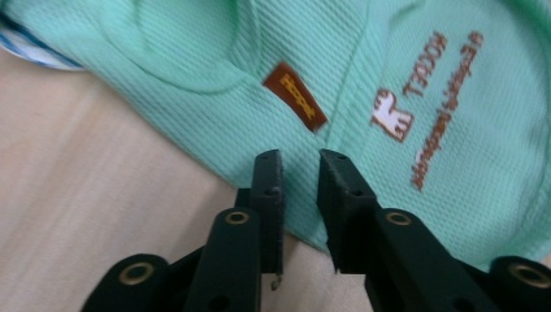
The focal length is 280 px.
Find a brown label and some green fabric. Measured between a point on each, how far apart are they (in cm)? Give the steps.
Brown label: pixel (283, 82), depth ≈ 10.0 cm
Green fabric: pixel (186, 55), depth ≈ 10.3 cm
Difference across the image ≈ 3.7 cm
Depth difference = 10.3 − 10.0 = 0.3 cm
Distance = √(difference across the image² + depth difference²) = √(3.7² + 0.3²) = 3.7 cm
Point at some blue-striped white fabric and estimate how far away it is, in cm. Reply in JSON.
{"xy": [20, 42], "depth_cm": 9.7}
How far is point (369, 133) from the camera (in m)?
0.103
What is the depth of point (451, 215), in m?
0.100
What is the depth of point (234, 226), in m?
0.066
